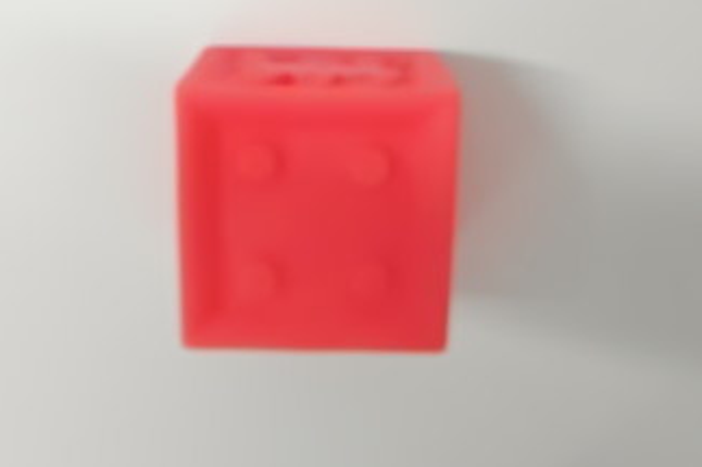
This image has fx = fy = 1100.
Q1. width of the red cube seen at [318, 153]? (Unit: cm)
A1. Around 5.3 cm across.

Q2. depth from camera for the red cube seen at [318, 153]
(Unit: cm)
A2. Looks like 21.1 cm.

